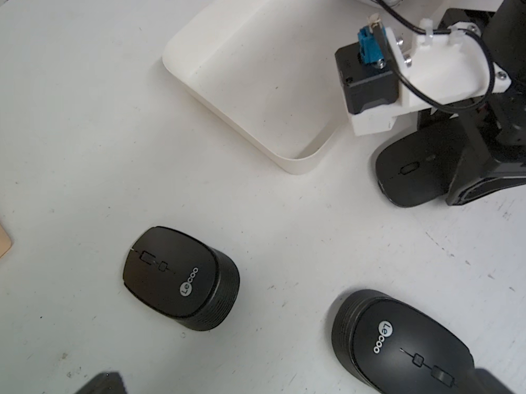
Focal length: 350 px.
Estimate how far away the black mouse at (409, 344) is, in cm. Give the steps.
Actual size ≈ 5.7 cm
Edges: (379, 391), (428, 316)
Size in pixels = sqrt((428 - 379)^2 + (391 - 316)^2) = 90 px
Distance from the camera = focal length * actual size / size in pixels = 350 * 5.7 / 90 = 22.2 cm
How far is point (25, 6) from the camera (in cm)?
44.3
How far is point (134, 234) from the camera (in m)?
0.31
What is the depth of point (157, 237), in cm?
28.9
